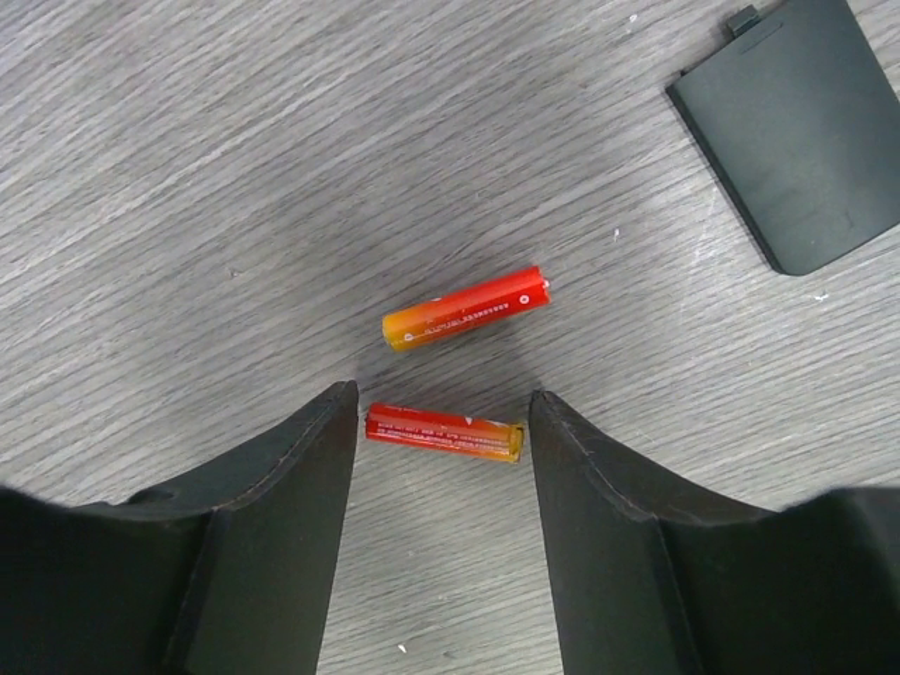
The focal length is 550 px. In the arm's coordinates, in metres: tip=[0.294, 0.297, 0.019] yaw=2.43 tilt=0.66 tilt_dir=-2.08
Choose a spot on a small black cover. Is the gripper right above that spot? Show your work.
Small black cover: at (792, 111)
Going straight down, the gripper lands at: (444, 397)
Offset right in the image ≈ 0.080 m
Offset up in the image ≈ 0.073 m
Image right, in the arm's axes = (cos(yaw), sin(yaw)) = (cos(2.43), sin(2.43)) = (-0.757, 0.653)
Image up, in the arm's axes = (-sin(yaw), cos(yaw)) = (-0.653, -0.757)
Move = offset right × image right + offset up × image up = 0.080 × (-0.757, 0.653) + 0.073 × (-0.653, -0.757) = (-0.108, -0.003) m
Goal = tip + move = (0.294, 0.297) + (-0.108, -0.003) = (0.186, 0.294) m
Distance to move = √((-0.108)² + (-0.003)²) = 0.108 m
Lined up (within 0.02 m)? 0.108 ≥ 0.02, so no
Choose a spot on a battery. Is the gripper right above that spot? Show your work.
Battery: at (485, 303)
Going straight down, the gripper lands at: (444, 397)
Offset right in the image ≈ 0.011 m
Offset up in the image ≈ 0.028 m
Image right, in the arm's axes = (cos(yaw), sin(yaw)) = (cos(2.43), sin(2.43)) = (-0.757, 0.653)
Image up, in the arm's axes = (-sin(yaw), cos(yaw)) = (-0.653, -0.757)
Move = offset right × image right + offset up × image up = 0.011 × (-0.757, 0.653) + 0.028 × (-0.653, -0.757) = (-0.027, -0.014) m
Goal = tip + move = (0.294, 0.297) + (-0.027, -0.014) = (0.267, 0.283) m
Distance to move = √((-0.027)² + (-0.014)²) = 0.030 m
Lined up (within 0.02 m)? 0.030 ≥ 0.02, so no
